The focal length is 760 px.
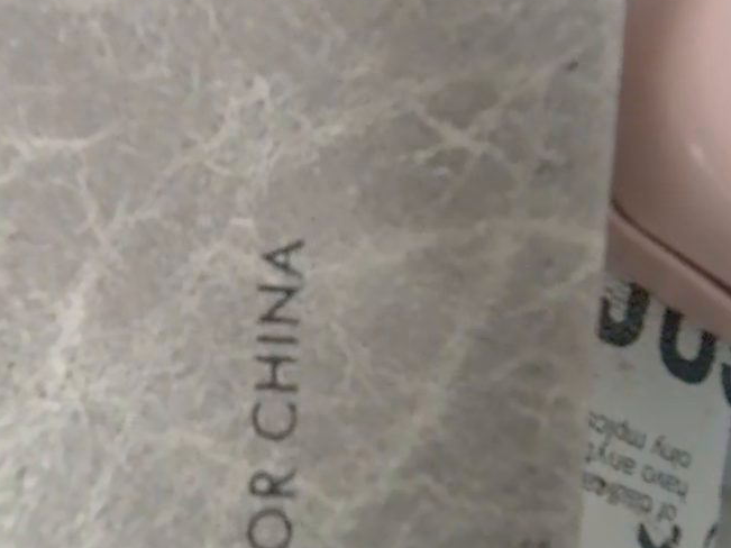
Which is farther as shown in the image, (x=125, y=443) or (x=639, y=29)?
(x=639, y=29)

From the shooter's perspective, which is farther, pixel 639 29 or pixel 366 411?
pixel 639 29

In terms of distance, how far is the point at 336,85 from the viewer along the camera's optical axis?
7.5cm

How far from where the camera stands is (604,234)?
80mm

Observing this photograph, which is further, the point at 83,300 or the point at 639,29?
the point at 639,29

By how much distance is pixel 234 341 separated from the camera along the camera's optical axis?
2.88 inches

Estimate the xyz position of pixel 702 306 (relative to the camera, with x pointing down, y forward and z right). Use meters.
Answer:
(0.004, 0.118, 0.047)

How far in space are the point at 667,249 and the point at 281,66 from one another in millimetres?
62

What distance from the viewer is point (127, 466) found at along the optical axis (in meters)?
0.071

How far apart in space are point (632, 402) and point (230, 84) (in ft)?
0.274

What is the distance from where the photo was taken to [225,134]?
0.073 m

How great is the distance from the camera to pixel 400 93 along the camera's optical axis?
0.250 feet

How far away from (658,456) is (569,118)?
7.0 centimetres

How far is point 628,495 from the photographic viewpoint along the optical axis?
125 millimetres

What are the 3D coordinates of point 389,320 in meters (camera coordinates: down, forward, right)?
(0.004, 0.076, 0.002)

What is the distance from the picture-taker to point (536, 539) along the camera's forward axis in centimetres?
7.8

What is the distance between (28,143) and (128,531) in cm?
3.7

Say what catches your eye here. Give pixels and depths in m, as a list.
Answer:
- grey-brown leather-look case (274, 188): 0.074 m
